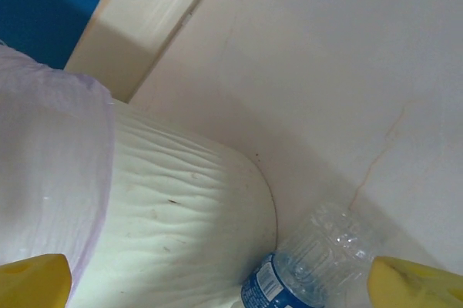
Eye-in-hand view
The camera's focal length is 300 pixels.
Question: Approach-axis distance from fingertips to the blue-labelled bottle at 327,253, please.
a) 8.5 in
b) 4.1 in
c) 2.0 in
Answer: b) 4.1 in

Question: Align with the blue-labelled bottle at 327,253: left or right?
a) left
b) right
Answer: b) right

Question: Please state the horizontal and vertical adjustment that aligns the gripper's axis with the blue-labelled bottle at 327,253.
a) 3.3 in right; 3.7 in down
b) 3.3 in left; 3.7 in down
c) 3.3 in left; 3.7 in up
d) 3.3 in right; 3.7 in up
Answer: a) 3.3 in right; 3.7 in down

